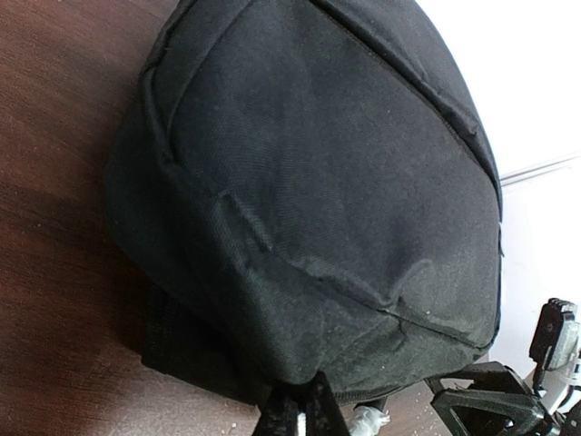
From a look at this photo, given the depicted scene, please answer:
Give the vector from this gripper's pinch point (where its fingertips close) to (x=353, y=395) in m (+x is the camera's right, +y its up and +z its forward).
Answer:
(0.024, -0.024, 0.032)

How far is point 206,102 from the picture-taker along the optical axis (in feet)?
0.284

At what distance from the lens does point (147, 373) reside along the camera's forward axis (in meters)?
0.120

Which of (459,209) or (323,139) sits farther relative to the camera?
(459,209)

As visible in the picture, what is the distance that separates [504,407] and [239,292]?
0.681 feet

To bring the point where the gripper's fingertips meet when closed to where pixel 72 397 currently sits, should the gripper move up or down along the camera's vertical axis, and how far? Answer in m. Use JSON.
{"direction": "down", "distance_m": 0.019}

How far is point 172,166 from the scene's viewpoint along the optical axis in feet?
0.270

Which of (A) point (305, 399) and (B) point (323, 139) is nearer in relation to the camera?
(A) point (305, 399)

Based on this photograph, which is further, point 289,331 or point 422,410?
point 422,410

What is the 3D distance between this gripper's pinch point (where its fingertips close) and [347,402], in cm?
4.7

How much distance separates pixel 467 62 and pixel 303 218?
2.023 ft

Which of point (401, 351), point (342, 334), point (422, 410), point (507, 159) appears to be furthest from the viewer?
point (507, 159)

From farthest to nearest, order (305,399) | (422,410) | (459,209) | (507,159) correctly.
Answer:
(507,159)
(422,410)
(459,209)
(305,399)

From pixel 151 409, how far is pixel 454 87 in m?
0.256

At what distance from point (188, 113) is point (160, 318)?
0.091 metres

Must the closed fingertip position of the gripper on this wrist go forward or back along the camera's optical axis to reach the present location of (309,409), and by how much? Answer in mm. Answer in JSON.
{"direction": "back", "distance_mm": 22}

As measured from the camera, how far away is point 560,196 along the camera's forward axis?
0.674m

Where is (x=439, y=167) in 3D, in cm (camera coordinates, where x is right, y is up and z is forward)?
(7.8, 3.3, 15.4)

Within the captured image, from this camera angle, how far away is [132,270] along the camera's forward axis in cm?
12.9

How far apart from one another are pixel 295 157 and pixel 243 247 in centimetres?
3.7

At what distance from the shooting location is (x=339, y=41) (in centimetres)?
12.5

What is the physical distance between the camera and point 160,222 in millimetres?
93

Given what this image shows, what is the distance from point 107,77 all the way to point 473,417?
1.108ft

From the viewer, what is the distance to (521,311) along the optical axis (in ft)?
2.195

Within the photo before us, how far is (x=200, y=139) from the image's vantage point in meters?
0.085

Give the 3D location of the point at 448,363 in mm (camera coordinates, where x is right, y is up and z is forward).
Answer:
(93, -84, 160)

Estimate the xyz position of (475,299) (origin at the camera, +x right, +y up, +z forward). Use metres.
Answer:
(0.110, -0.044, 0.164)
